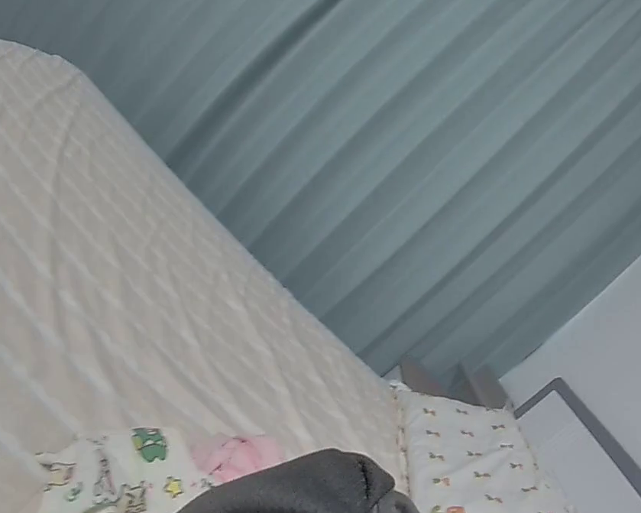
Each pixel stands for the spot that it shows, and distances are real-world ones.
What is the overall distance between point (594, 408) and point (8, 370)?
53.92 inches

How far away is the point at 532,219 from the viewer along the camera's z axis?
141.8cm

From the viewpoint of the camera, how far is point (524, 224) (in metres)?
1.425

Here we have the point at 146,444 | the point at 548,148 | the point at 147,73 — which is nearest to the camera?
the point at 146,444

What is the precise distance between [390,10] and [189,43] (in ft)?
2.640

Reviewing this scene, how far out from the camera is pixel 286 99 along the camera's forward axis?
1.486 m

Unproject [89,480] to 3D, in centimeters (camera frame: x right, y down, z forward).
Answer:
(-21.3, 19.5, 30.0)

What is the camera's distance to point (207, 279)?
0.927 metres

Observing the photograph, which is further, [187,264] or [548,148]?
[548,148]

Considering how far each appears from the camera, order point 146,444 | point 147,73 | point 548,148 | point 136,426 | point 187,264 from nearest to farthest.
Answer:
point 146,444 < point 136,426 < point 187,264 < point 548,148 < point 147,73

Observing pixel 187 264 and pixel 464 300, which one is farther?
pixel 464 300

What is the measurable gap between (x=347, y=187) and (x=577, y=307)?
1.074 metres

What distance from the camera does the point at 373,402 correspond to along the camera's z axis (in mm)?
1076

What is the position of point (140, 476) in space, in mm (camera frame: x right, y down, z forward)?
(-189, 219, 353)

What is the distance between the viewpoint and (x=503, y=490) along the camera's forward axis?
0.777 meters

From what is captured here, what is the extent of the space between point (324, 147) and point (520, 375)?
3.910ft

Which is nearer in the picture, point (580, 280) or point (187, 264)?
point (187, 264)

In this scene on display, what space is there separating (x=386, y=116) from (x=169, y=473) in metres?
1.359

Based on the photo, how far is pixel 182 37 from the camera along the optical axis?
1511mm

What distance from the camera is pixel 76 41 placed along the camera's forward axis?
158.7 centimetres

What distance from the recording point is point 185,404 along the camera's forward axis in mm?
565

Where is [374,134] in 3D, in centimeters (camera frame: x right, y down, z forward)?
(19.7, -45.9, 145.6)

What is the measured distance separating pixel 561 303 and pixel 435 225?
63.8 centimetres
